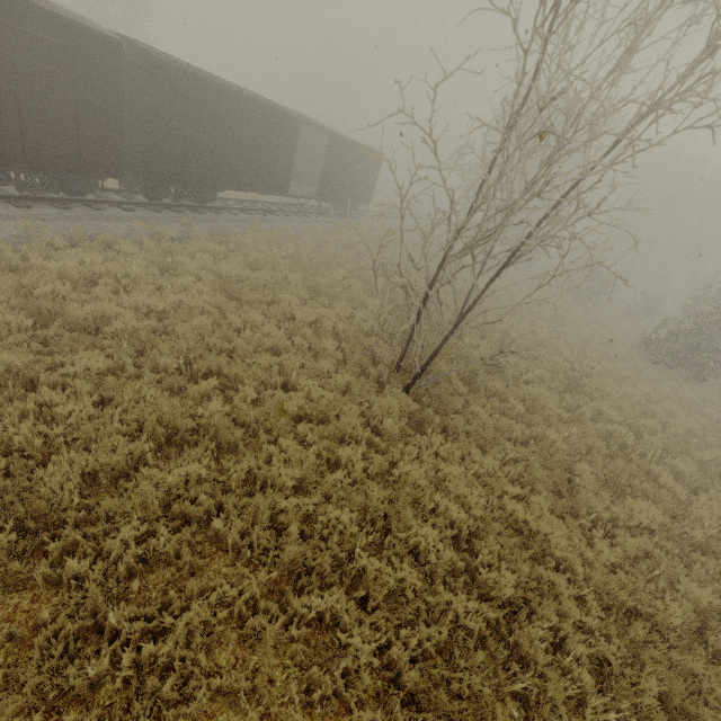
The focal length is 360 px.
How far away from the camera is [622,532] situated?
6.89m

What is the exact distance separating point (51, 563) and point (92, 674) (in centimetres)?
133

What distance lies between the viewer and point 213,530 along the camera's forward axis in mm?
4719

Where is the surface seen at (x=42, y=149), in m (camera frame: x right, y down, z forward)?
(-8.64, -5.74, 9.79)

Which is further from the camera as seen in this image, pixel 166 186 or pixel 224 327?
pixel 166 186

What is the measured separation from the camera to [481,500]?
6.12 m

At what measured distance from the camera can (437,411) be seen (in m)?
8.71

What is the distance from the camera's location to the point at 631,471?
868cm

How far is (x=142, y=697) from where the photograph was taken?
3.39 meters

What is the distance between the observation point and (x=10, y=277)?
24.0ft

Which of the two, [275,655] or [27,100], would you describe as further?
[27,100]

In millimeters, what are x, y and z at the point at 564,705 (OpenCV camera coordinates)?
(2408, 4067, 4246)

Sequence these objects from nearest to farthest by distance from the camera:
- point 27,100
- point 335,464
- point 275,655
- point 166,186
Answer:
point 275,655 < point 335,464 < point 27,100 < point 166,186

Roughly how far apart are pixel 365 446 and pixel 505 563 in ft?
9.56

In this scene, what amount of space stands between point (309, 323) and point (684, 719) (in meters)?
9.83

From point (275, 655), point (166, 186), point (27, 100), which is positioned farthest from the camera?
point (166, 186)

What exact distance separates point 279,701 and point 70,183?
561 inches

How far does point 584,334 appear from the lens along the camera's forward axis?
19.9 meters

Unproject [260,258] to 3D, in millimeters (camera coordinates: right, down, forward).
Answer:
(-3818, -3904, 13805)

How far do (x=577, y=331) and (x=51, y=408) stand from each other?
2190 cm

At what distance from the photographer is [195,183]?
14.3 metres
